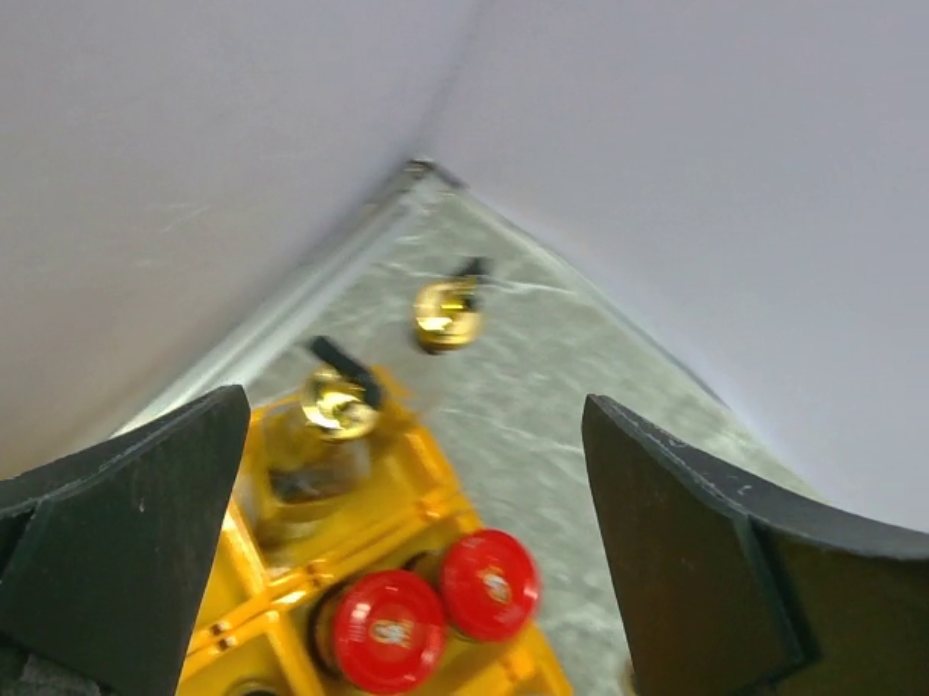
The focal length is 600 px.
Sideways distance, fingertips to the red-lidded jar at 381,628, in meters?
Answer:
left 0.026 m
